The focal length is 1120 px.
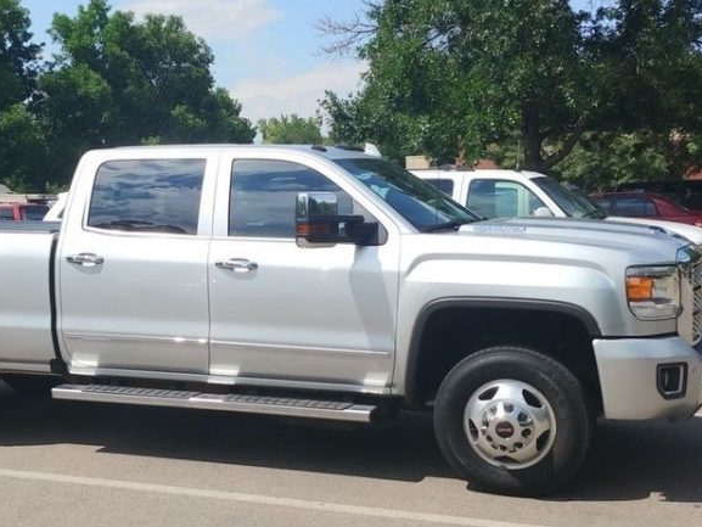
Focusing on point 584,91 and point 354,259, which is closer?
point 354,259

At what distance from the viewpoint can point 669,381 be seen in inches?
239

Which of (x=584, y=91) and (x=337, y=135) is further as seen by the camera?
(x=337, y=135)

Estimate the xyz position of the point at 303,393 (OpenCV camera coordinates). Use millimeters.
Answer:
(-288, 788, 6774)

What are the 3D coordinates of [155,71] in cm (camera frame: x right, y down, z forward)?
(-1245, -1223, 7085)

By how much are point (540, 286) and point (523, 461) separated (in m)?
0.96

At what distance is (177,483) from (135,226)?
5.40ft

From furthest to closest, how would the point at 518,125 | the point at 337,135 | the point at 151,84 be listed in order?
the point at 151,84 > the point at 337,135 > the point at 518,125

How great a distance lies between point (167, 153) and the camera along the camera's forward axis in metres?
7.19

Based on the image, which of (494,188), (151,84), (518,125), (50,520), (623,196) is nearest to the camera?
(50,520)

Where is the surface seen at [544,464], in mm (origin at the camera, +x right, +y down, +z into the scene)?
(1040, 1085, 6137)

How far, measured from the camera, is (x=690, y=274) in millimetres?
6494

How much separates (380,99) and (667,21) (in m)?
6.77

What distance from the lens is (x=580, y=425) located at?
19.9 ft

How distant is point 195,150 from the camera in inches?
281

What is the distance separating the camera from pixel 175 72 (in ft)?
237

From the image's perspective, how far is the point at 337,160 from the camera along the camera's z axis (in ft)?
22.9

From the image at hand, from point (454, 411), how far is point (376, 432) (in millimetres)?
1826

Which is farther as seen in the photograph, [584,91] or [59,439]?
[584,91]

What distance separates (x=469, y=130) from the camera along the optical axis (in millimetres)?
25702

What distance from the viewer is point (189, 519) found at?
230 inches

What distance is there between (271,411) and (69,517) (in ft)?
4.26

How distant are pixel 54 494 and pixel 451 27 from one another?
20.9m
